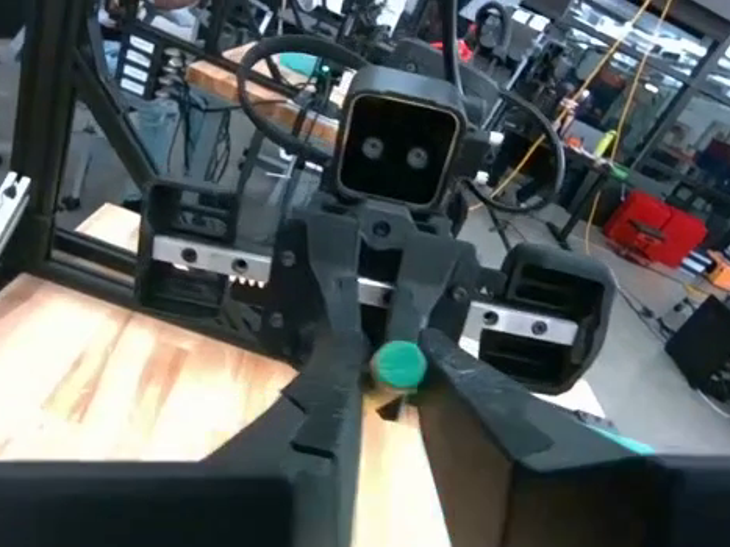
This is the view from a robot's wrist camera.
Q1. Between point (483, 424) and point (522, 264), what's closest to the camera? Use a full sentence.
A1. In the depth comparison of point (483, 424) and point (522, 264), the closer one is point (483, 424).

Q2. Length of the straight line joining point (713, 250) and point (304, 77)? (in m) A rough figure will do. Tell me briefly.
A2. distance from point (713, 250) to point (304, 77) is roughly 5.12 m

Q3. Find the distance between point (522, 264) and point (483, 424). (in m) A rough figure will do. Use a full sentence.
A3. In the real scene, point (522, 264) and point (483, 424) are separated by 0.14 m, point to point.

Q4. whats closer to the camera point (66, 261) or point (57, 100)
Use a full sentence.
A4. Of point (66, 261) and point (57, 100), the camera is closer to point (57, 100).

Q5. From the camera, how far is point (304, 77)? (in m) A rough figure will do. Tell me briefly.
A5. The photo places point (304, 77) at a depth of 1.59 m.

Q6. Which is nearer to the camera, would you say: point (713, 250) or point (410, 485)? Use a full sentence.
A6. In the depth comparison of point (713, 250) and point (410, 485), the closer one is point (410, 485).

